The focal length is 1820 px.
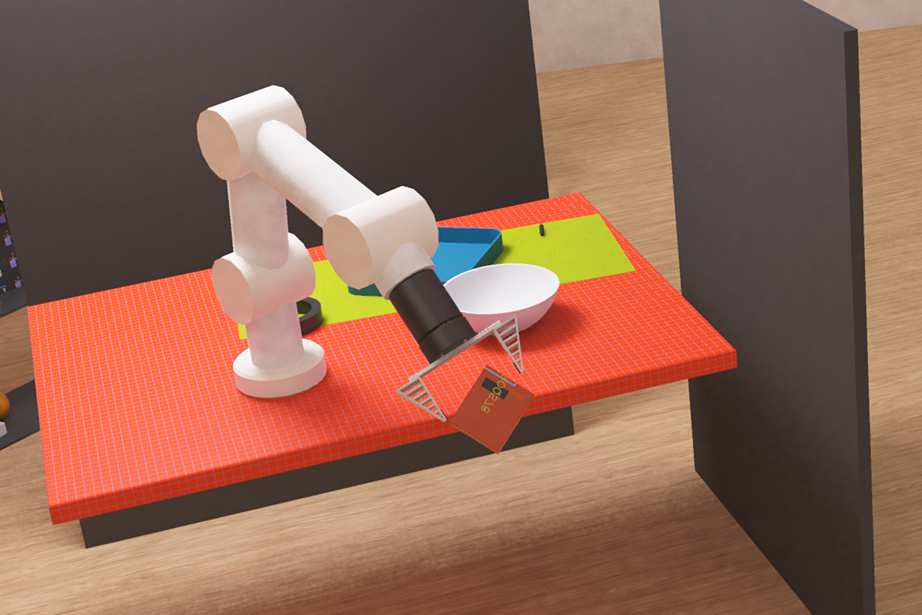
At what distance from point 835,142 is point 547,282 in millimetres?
485

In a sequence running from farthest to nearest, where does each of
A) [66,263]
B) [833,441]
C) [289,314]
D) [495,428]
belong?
[66,263] → [833,441] → [289,314] → [495,428]

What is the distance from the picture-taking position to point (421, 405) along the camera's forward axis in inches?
88.41

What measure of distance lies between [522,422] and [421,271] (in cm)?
136.6

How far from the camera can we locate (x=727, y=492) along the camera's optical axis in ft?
10.763

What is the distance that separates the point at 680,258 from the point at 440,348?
3.661 ft

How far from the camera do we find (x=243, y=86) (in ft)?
10.485

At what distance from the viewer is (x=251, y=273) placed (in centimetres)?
249.7

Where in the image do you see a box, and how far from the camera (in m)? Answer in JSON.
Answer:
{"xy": [492, 409], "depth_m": 2.235}

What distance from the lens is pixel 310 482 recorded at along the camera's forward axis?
352.3 centimetres

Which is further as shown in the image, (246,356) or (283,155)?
(246,356)

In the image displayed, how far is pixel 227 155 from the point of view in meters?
2.406

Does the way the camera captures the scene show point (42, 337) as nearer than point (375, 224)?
No

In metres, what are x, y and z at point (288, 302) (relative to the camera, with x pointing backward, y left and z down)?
(-2.550, 0.241, -0.008)

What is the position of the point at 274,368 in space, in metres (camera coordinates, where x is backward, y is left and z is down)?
(-2.575, 0.264, 0.086)

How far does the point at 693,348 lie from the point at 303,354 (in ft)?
1.814

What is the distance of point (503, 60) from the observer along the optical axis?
3.300 m

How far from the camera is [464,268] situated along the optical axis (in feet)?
9.529
